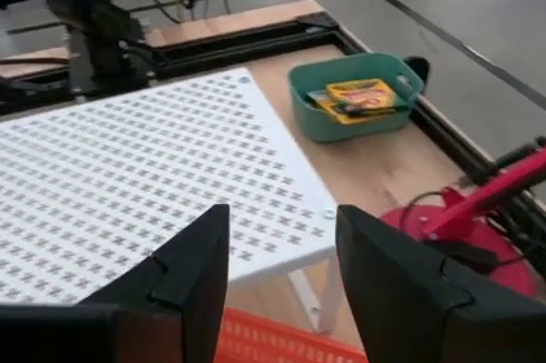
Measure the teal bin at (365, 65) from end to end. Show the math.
True span ≈ 16.5 cm
Edges: (294, 107), (422, 83)
Span in the image = √((422 - 294)² + (107 - 83)²) = 130 px
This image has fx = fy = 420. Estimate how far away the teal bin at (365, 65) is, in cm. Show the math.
Depth = focal length × true span / span in the image = 420 × 16.5 / 130 = 53.3 cm
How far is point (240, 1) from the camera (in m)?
3.055
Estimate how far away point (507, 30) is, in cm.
253.0
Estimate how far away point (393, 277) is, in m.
0.073
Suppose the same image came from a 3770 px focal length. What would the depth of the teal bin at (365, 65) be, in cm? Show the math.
Depth = focal length × true span / span in the image = 3770 × 16.5 / 130 = 478.5 cm
